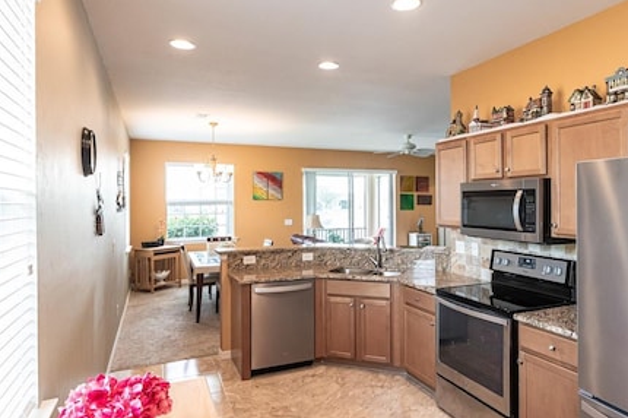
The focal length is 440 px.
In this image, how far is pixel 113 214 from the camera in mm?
4446

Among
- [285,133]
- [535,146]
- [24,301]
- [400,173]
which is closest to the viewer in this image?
[24,301]

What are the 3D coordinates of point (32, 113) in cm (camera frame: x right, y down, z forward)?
(-93, -32, 154)

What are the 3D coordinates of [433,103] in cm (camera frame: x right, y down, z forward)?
(137, -121, 488)

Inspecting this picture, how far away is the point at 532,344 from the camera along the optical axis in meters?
2.27

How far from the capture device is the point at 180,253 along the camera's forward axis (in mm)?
7750

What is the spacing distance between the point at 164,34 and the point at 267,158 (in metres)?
5.69

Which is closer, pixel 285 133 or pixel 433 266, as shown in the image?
pixel 433 266

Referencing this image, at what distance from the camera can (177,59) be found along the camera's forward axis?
353cm

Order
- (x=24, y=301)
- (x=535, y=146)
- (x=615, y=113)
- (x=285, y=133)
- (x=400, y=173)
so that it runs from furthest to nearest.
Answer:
1. (x=400, y=173)
2. (x=285, y=133)
3. (x=535, y=146)
4. (x=615, y=113)
5. (x=24, y=301)

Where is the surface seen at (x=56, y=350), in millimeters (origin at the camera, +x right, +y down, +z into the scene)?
(-985, 543, 1783)

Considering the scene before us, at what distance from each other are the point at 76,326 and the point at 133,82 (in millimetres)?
2679

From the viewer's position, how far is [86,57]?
274cm

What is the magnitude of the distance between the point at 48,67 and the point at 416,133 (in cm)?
589

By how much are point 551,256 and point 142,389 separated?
257cm

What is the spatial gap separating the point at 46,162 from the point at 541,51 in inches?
116

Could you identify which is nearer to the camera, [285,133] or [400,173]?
[285,133]

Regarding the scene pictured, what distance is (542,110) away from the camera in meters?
2.72

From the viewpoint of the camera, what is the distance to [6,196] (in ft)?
4.47

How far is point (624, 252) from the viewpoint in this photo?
1.63m

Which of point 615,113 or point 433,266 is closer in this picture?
point 615,113

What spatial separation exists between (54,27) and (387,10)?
5.54ft

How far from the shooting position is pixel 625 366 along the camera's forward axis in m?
1.62
